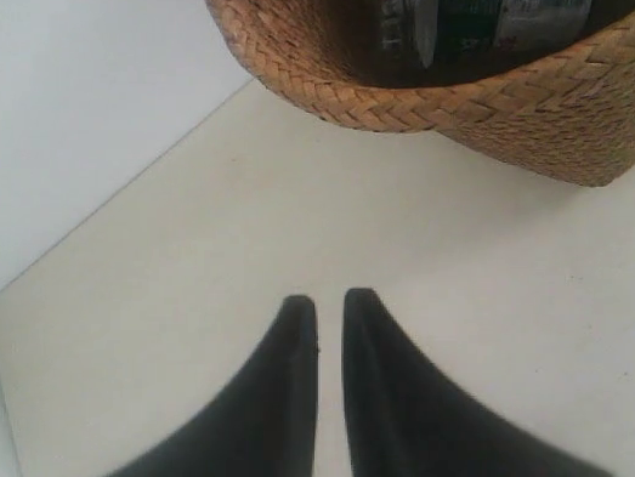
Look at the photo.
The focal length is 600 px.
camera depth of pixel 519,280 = 16.7 inches
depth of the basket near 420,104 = 6.8 inches
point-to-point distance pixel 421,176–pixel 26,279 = 18.8 inches
